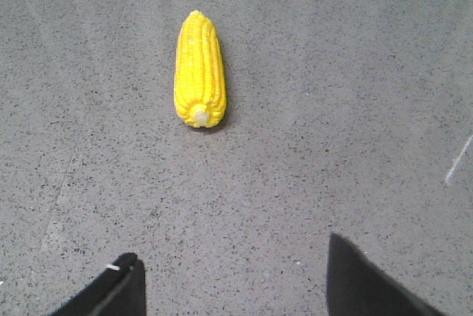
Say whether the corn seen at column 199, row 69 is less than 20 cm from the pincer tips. no
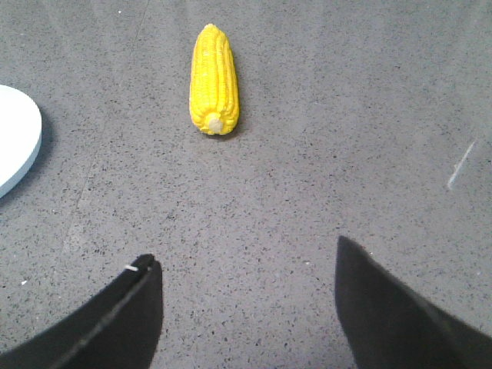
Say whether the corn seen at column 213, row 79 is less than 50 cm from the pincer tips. yes
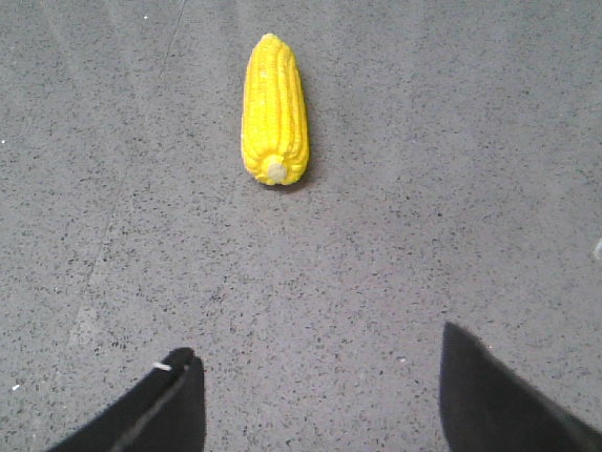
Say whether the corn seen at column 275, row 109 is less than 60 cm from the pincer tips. yes
